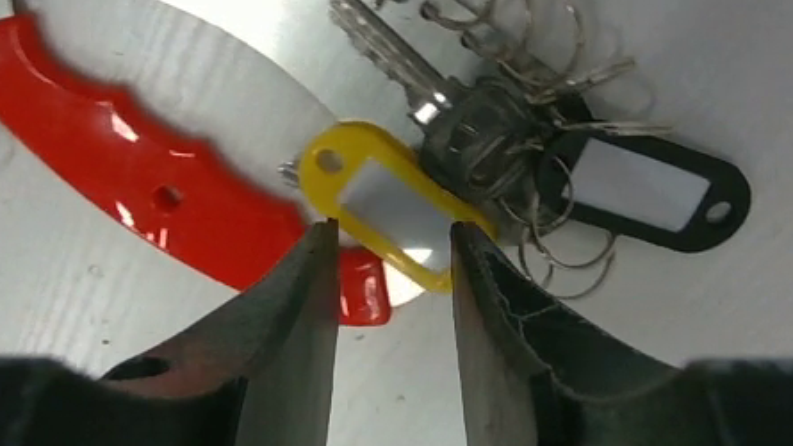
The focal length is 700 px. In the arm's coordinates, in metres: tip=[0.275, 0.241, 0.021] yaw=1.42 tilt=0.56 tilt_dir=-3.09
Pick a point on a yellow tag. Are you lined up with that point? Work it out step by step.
Yellow tag: pixel (359, 175)
Spot straight below the gripper: (398, 223)
Error right in the image: about -0.009 m
Error up in the image: about 0.012 m
Image right, in the arm's axes = (cos(yaw), sin(yaw)) = (cos(1.42), sin(1.42)) = (0.150, 0.989)
Image up, in the arm's axes = (-sin(yaw), cos(yaw)) = (-0.989, 0.150)
Move = error right * image right + error up * image up = -0.009 * (0.150, 0.989) + 0.012 * (-0.989, 0.150) = (-0.013, -0.007) m
Target = tip + move = (0.275, 0.241) + (-0.013, -0.007) = (0.262, 0.234) m
Distance to move = sqrt((-0.013)^2 + (-0.007)^2) = 0.015 m
Lined up (within 0.02 m)? 0.015 < 0.02, so yes
